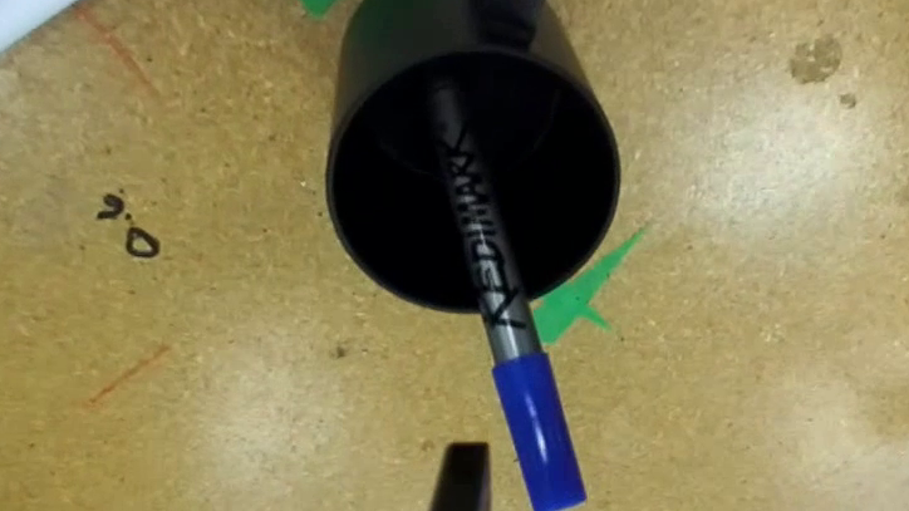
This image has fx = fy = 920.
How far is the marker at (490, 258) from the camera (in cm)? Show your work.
Actual size: about 12.8 cm
Endpoints: (440, 78), (560, 510)
Size in the image = sqrt((560 - 440)^2 + (510 - 78)^2) = 448 px
Distance = focal length * actual size / size in the image = 920 * 12.8 / 448 = 26.3 cm
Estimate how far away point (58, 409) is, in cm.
40.6
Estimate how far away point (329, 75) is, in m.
0.33
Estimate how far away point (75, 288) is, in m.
0.37
